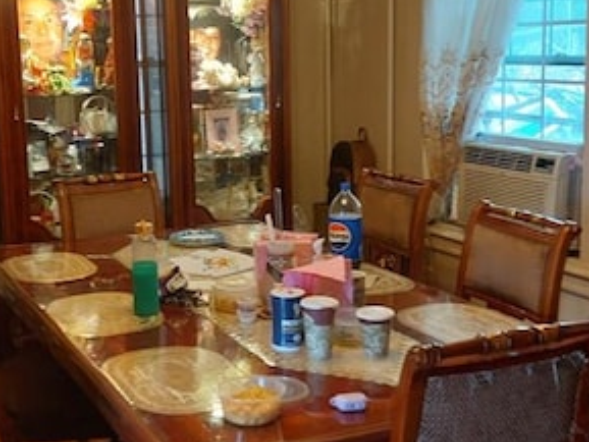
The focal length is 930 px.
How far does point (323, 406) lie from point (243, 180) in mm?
2671

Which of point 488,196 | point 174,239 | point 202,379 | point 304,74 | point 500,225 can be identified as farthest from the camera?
point 304,74

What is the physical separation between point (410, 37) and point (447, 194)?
715 millimetres

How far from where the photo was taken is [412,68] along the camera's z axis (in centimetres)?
400

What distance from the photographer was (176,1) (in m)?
3.88

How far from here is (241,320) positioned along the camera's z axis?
82.5 inches

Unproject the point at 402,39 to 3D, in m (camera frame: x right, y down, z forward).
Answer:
(0.47, -0.79, 4.05)

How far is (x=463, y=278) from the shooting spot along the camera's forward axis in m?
2.58

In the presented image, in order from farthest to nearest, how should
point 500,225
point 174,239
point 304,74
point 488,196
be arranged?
point 304,74 → point 488,196 → point 174,239 → point 500,225

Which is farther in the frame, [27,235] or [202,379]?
[27,235]

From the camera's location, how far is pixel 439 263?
3848 mm

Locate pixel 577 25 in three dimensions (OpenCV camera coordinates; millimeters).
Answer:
(984, -684, 3274)

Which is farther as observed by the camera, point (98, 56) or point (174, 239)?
point (98, 56)

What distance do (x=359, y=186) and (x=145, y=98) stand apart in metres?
1.25

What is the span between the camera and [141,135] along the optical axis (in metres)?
3.95

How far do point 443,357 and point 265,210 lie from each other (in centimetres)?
290

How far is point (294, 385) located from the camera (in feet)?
5.66

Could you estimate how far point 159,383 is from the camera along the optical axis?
174 centimetres

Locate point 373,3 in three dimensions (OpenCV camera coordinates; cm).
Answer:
(36, -99, 419)

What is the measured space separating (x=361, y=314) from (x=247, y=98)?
8.02 feet

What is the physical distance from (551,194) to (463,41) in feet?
2.34

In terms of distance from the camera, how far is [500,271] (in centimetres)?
244

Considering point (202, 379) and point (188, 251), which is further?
point (188, 251)
